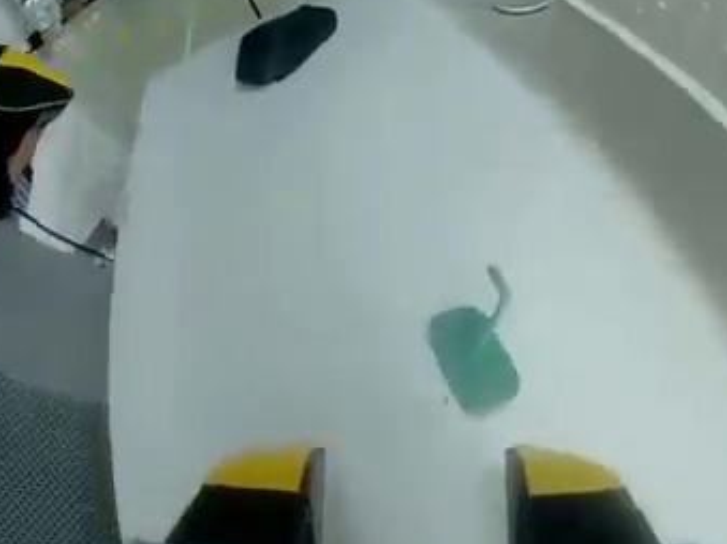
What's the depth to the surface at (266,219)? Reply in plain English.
That's 25.2 cm.
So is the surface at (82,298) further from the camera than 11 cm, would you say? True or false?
true
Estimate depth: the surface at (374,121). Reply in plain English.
Close to 26.8 cm.
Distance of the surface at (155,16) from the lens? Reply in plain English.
The camera is 303.2 cm from the surface at (155,16).
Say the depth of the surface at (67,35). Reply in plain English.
Somewhere near 385.9 cm.
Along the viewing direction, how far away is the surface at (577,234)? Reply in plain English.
It's 18.6 cm away.
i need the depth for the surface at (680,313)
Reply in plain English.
Estimated at 15.1 cm.
